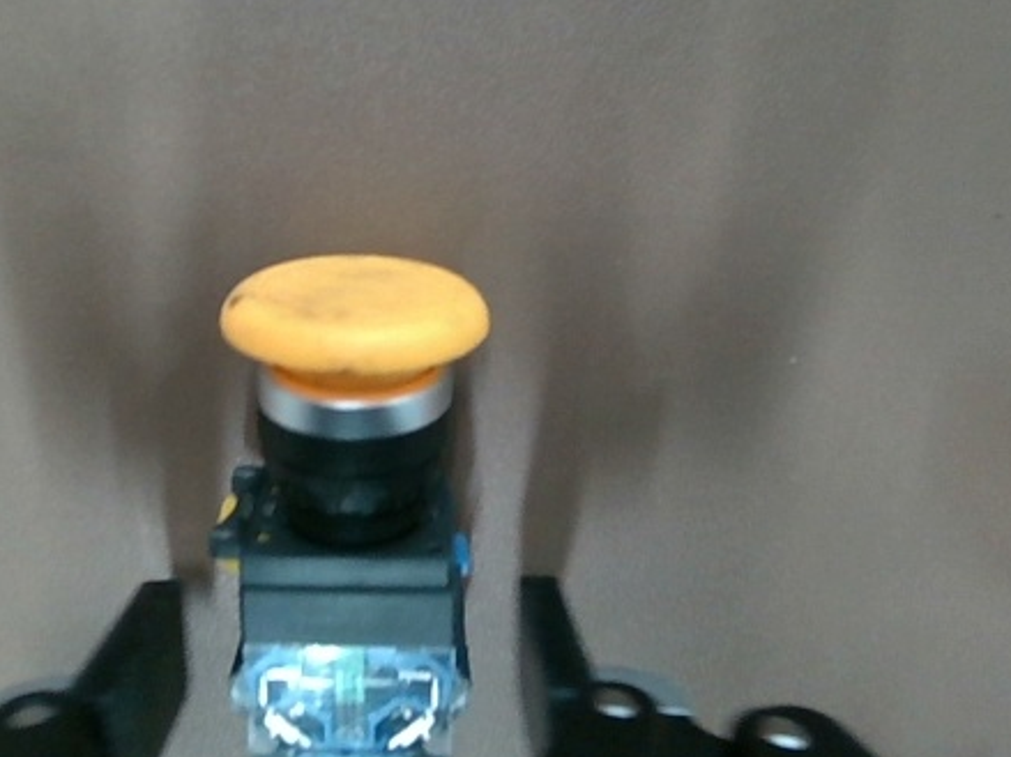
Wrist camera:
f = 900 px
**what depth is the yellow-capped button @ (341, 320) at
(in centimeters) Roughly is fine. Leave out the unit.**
12

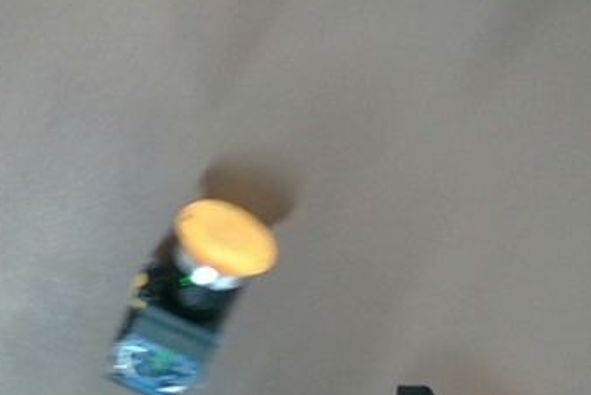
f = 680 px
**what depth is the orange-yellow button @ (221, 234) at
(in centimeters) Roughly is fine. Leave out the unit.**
25

